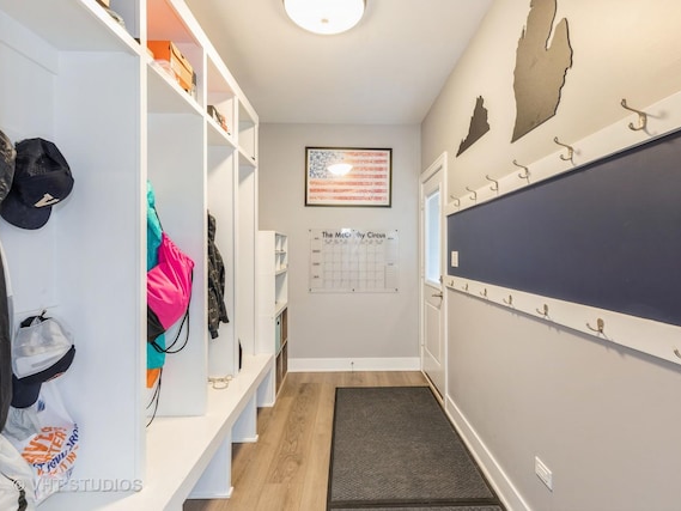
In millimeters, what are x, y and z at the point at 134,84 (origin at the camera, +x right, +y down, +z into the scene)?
(-675, -564, 1145)

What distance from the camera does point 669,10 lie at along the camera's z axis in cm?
85

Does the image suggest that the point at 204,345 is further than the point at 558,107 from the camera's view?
Yes

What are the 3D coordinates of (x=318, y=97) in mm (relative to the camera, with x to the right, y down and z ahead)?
(-186, -1417, 3044)

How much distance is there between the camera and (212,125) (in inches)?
68.4

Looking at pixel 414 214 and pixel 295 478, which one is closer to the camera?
pixel 295 478

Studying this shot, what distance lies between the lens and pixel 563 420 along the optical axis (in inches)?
49.8

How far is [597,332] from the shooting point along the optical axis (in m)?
1.06

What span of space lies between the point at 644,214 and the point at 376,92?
2.46 meters

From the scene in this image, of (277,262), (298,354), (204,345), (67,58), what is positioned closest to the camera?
(67,58)

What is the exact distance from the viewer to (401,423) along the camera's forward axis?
2514 mm

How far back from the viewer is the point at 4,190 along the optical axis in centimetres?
86

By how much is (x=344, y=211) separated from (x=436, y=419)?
7.13 feet

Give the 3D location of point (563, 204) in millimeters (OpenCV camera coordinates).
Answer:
(850, -196, 1253)

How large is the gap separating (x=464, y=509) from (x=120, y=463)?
155 cm

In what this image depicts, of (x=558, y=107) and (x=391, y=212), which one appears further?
(x=391, y=212)

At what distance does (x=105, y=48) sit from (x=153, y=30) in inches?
22.7

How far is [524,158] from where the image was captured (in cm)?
155

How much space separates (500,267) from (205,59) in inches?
72.0

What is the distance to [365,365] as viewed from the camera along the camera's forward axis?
367 cm

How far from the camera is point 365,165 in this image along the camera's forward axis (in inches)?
144

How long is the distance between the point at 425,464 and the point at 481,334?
2.80 feet

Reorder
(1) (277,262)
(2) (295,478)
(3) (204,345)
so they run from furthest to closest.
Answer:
(1) (277,262)
(2) (295,478)
(3) (204,345)
